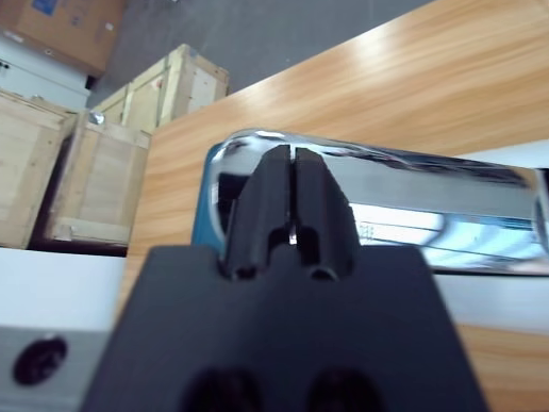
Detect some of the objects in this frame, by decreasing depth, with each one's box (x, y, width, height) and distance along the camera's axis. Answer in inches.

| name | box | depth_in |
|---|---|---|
| wooden crate | [95, 45, 134, 88] | 53.9 |
| wooden crate | [43, 113, 107, 133] | 34.6 |

